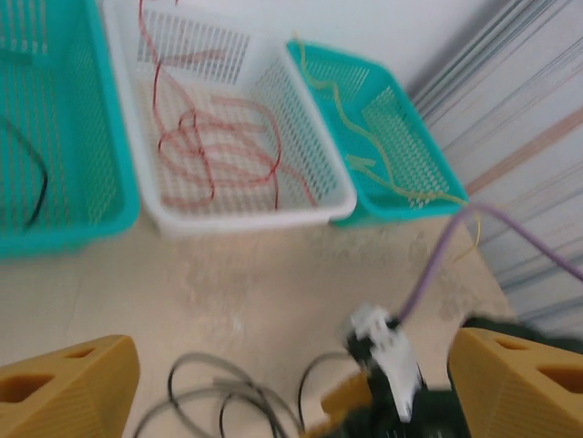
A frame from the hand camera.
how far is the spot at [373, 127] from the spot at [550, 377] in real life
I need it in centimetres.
The segment joining the spot at [550, 377] and the spot at [373, 127] has a length of 72.2 centimetres.
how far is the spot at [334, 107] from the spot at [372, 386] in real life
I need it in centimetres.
The segment joining the spot at [372, 386] and the spot at [334, 107] has a length of 57.8 centimetres.
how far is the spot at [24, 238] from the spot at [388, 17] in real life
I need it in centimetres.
The segment joining the spot at [388, 17] and the spot at [24, 238] has a length of 72.7 centimetres.
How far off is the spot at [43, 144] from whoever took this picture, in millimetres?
The distance between the lens and the spot at [43, 144] is 402 millimetres.
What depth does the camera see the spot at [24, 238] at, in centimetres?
The range from the camera to the spot at [24, 238] is 25.3 centimetres.
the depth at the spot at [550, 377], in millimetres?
The depth of the spot at [550, 377] is 70 millimetres.
